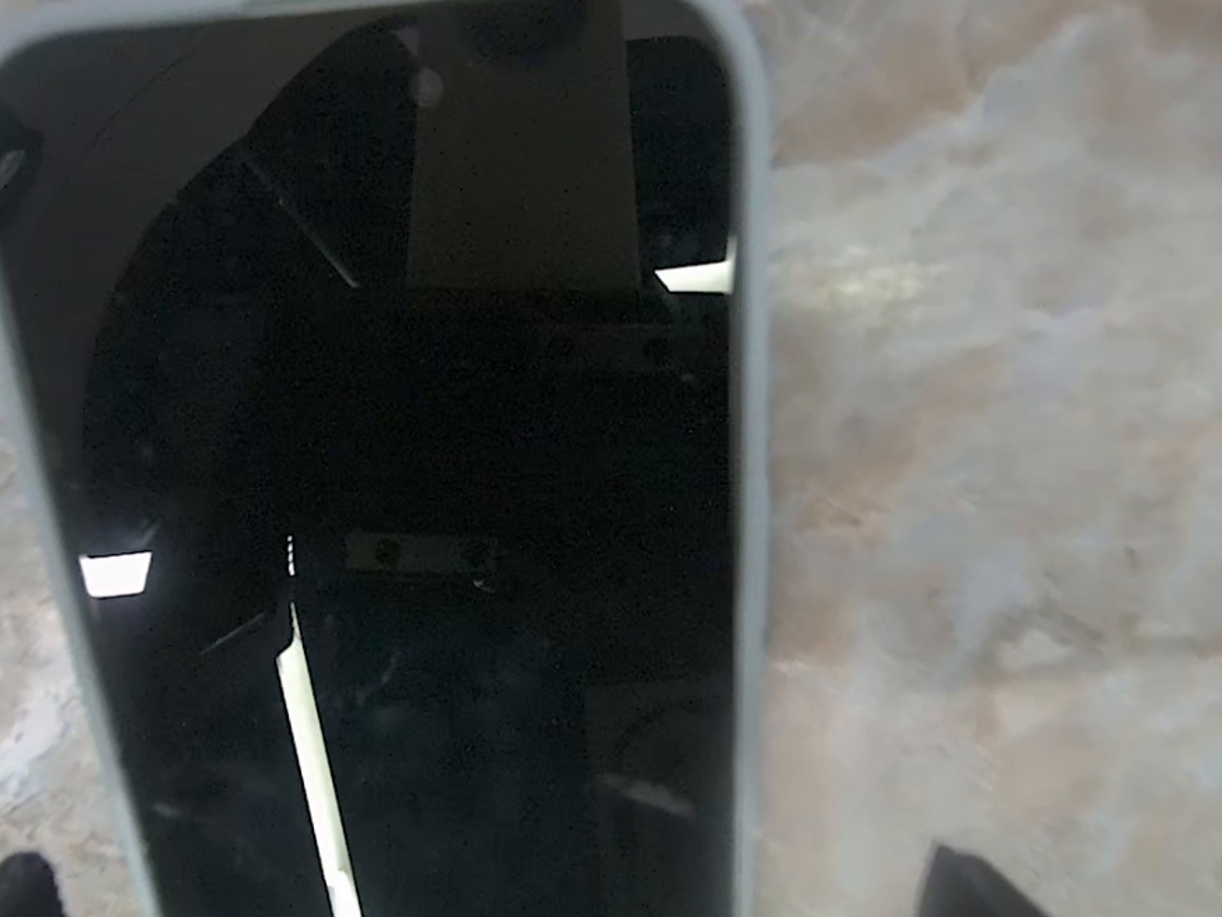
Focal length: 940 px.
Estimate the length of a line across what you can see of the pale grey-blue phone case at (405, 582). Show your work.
True span ~ 8.3 cm
Endpoints: (61, 604), (767, 560)
Span in the image = sqrt((767 - 61)**2 + (604 - 560)**2) = 707 px
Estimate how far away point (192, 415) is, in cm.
10.4
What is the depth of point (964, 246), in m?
0.098
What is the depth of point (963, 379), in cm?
10.2
